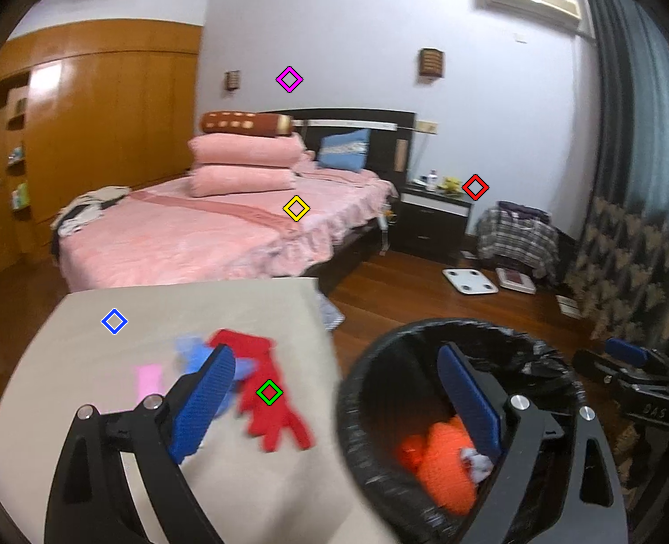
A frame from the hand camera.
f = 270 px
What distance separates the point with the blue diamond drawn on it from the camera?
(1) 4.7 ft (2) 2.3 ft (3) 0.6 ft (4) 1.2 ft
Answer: 4
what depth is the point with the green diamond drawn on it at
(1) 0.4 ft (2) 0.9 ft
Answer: 2
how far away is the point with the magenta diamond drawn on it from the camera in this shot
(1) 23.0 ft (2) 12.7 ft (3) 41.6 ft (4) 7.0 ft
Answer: 4
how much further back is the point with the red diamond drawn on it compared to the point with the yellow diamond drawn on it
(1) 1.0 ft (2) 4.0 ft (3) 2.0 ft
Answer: 3
